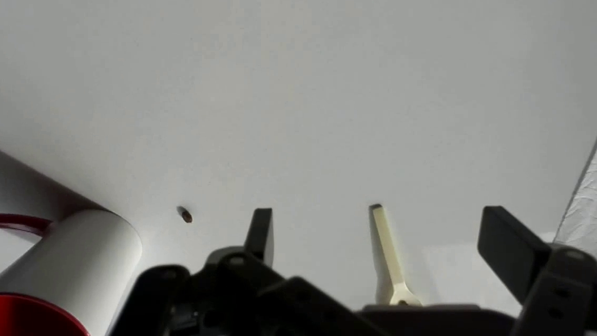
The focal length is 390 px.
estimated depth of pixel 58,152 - 315 millimetres
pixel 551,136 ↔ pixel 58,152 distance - 389 millimetres
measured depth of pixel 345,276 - 367 millimetres
